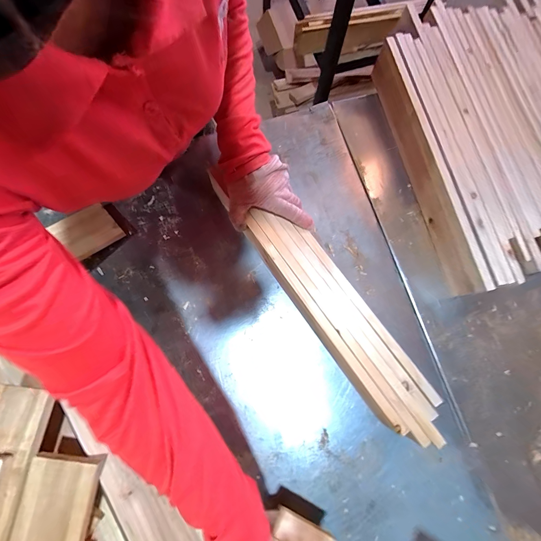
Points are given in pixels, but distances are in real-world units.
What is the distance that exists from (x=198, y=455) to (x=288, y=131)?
0.56 m

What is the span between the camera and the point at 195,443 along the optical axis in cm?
27.5

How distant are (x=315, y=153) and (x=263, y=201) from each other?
0.22 meters

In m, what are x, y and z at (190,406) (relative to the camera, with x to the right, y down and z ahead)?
(-0.084, 0.143, 0.289)

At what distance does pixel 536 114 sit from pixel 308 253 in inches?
19.45

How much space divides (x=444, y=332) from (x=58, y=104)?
559mm

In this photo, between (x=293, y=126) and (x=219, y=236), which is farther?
(x=293, y=126)

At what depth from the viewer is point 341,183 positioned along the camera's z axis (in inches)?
21.52

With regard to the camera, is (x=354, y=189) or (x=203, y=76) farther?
(x=354, y=189)

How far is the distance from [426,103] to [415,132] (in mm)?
63

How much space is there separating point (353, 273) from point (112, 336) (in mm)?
388

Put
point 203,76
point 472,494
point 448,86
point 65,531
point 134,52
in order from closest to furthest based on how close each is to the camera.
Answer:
1. point 134,52
2. point 203,76
3. point 65,531
4. point 472,494
5. point 448,86

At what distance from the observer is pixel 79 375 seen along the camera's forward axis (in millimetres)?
212

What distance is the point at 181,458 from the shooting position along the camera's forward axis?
0.27 metres

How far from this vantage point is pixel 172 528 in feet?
1.20

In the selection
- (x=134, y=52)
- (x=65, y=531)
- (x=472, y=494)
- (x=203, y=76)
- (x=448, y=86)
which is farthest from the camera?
(x=448, y=86)

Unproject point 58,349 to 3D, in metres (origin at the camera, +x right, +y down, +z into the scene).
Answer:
(-0.154, 0.057, 0.199)

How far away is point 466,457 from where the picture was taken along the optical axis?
0.42 meters

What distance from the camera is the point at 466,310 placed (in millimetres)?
475

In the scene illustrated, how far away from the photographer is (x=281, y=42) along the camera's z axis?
1.30 metres

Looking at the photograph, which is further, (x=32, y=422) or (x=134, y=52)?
(x=32, y=422)

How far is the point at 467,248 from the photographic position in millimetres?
433

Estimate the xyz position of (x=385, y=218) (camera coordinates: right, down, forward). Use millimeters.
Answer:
(217, -99, 517)
